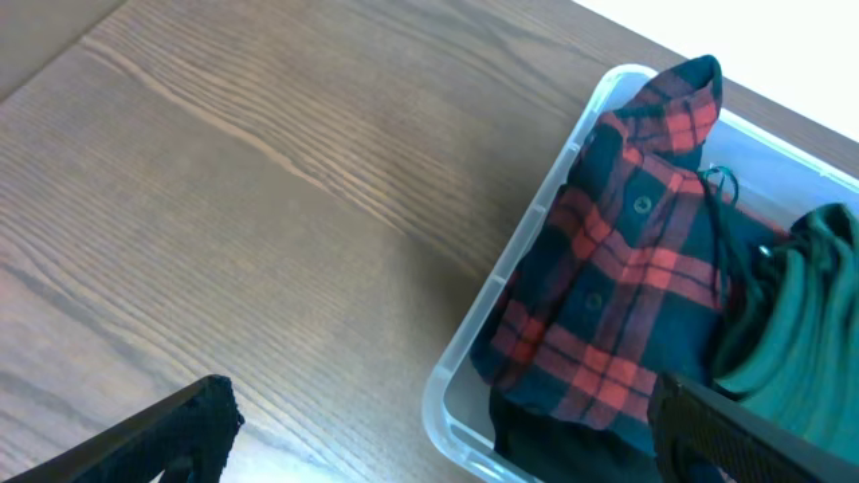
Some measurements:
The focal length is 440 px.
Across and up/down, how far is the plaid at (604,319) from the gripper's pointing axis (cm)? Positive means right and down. (9.8, 7.6)
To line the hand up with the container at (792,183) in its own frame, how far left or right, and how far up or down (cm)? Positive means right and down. (24.5, 2.0)
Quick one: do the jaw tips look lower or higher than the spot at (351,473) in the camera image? higher
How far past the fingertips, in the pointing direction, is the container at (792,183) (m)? 0.211
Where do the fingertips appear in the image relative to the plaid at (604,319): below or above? below
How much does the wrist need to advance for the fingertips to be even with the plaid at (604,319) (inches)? 5.2
